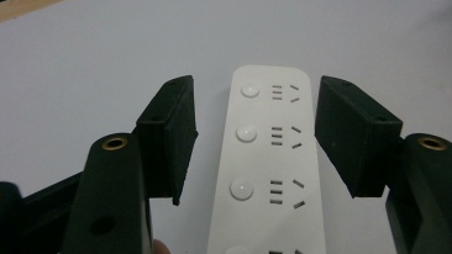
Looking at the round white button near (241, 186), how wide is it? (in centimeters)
1.4
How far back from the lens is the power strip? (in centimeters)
16.2
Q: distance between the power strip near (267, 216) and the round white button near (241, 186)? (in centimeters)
2.4
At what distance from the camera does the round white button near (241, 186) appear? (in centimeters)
17.3
